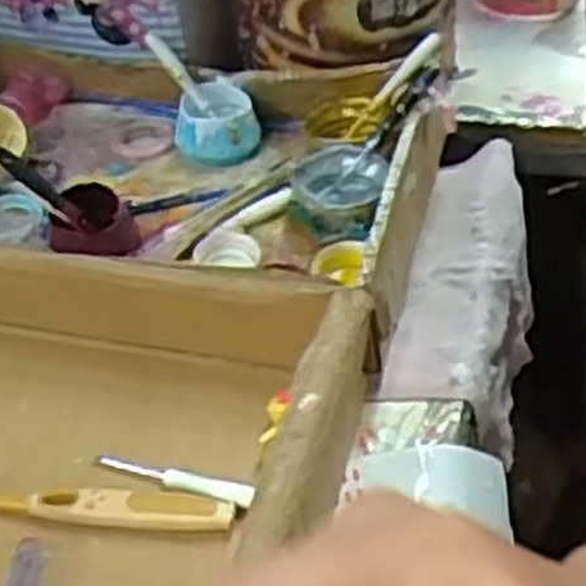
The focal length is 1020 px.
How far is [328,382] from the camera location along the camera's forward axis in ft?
1.226

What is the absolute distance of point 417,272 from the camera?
492mm

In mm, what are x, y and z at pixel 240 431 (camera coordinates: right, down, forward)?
(-22, 58, 423)

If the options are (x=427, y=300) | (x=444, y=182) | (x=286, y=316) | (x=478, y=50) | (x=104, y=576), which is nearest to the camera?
(x=104, y=576)

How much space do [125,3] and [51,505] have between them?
291 mm

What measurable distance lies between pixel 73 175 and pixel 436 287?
0.215m

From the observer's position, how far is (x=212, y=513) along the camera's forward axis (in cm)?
38.5

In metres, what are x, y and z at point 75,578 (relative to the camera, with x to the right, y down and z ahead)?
(-0.081, 0.107, 0.374)

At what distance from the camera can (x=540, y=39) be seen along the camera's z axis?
648 mm

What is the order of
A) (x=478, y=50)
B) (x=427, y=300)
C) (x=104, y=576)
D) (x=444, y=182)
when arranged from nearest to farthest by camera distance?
1. (x=104, y=576)
2. (x=427, y=300)
3. (x=444, y=182)
4. (x=478, y=50)

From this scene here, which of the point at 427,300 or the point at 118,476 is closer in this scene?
the point at 118,476

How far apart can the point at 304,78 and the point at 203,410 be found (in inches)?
8.44

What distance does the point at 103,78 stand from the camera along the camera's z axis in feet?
1.959

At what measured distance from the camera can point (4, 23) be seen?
23.34 inches

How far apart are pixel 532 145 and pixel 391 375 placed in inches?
8.24

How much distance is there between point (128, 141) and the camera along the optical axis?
22.92 inches

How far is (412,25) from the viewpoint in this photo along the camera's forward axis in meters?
0.555

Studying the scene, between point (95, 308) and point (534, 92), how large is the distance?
29.6 cm

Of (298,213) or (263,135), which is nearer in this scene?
(298,213)

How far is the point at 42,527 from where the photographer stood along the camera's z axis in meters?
0.389

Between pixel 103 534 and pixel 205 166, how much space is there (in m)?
0.235

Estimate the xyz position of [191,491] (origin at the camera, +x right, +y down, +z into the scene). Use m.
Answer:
(-0.039, 0.077, 0.392)

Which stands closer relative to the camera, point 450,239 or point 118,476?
point 118,476
